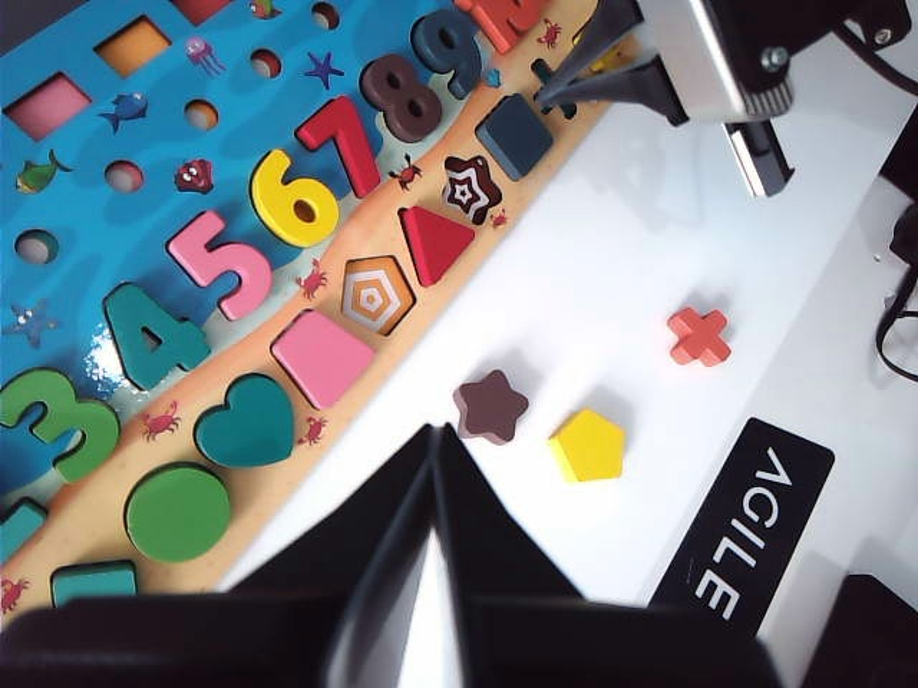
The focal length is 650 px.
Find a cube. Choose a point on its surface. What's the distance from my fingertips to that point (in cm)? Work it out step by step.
Where the fingertips would meet: pixel (442, 443), depth ≈ 13.7 cm
Cube: pixel (514, 138), depth ≈ 32.6 cm
Forward = object depth - fingertip depth = 32.6 - 13.7 = 18.9 cm
Right of the fingertips ≈ 2.8 cm
Down from the fingertips ≈ -12.5 cm
Straight-line distance = √(forward² + right² + down²) = √(18.9² + 2.8² + (-12.5)²) = 22.8 cm
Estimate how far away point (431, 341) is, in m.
0.30
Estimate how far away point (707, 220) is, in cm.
37.6
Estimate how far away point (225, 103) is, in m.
0.26
